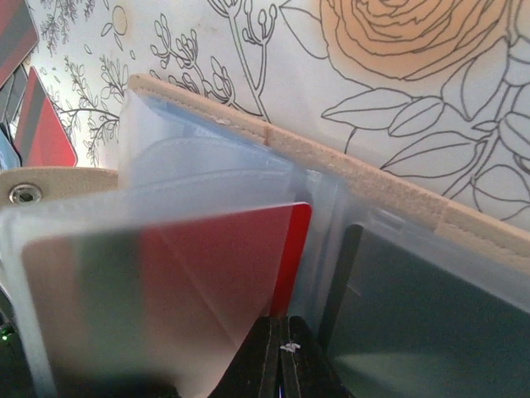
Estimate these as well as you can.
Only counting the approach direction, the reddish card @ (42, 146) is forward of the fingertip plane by 4.6 inches.
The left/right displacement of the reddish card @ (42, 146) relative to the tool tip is 5.2 inches to the left.
